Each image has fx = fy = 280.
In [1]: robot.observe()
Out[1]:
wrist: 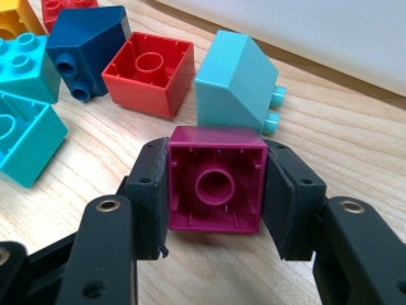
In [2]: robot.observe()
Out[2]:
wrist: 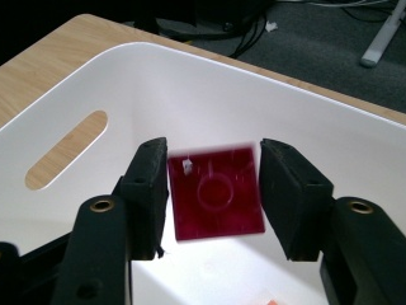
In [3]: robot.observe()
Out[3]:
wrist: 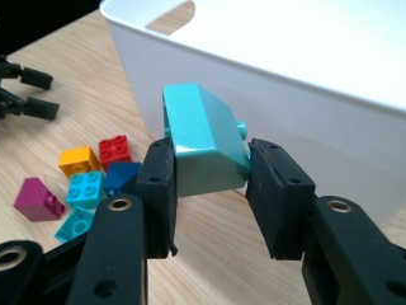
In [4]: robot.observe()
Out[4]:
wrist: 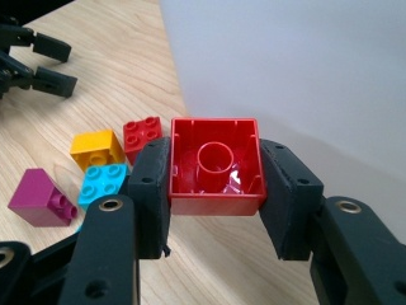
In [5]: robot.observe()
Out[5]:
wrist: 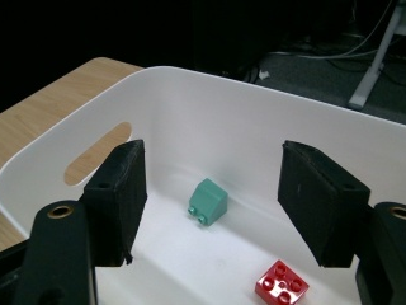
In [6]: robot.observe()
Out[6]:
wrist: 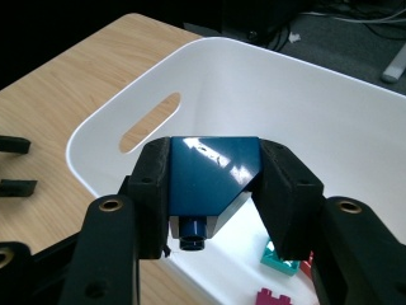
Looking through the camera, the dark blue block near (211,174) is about 4 inches away.
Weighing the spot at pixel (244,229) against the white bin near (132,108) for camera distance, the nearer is the white bin near (132,108).
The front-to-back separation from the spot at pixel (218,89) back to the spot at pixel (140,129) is 4 inches.
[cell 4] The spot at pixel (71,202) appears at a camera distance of 8 inches.
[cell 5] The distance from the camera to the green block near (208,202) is 11 inches.
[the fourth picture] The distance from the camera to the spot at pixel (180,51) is 7 inches.
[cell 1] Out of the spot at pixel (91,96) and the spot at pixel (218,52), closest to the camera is the spot at pixel (218,52).
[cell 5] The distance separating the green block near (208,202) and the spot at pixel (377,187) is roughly 6 inches.
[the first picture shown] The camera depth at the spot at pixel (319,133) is 5 inches.
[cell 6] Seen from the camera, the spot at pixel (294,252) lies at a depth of 3 inches.
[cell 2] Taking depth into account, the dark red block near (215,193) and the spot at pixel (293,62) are 57 inches apart.
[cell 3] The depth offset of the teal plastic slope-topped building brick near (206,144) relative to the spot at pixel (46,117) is -10 inches.
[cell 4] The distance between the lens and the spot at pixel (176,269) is 7 inches.
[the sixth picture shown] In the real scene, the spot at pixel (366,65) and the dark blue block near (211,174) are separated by 65 inches, point to point.
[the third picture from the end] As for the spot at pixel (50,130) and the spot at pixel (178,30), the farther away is the spot at pixel (50,130).
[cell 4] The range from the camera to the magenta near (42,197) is 7 inches.
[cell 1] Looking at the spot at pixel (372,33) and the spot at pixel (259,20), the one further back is the spot at pixel (259,20).
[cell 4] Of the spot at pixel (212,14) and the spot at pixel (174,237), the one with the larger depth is the spot at pixel (174,237).
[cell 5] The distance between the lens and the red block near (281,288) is 9 inches.
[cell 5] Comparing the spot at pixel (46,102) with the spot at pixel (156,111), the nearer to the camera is the spot at pixel (156,111).
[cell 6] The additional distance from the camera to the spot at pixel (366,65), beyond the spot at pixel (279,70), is 48 inches.
